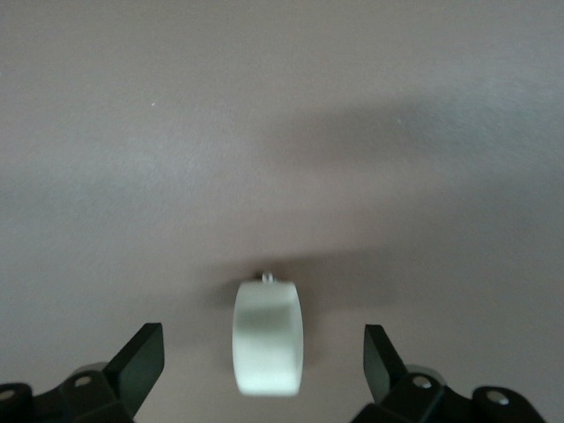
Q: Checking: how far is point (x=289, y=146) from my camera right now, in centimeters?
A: 19.7 cm.
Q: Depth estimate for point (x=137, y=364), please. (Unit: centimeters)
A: 12.5 cm.
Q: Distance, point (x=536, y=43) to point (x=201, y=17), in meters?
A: 0.183 m.
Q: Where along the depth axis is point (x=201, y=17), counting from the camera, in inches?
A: 7.4 in.
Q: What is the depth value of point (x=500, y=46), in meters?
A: 0.184 m.
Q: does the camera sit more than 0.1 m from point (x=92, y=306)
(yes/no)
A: Yes.
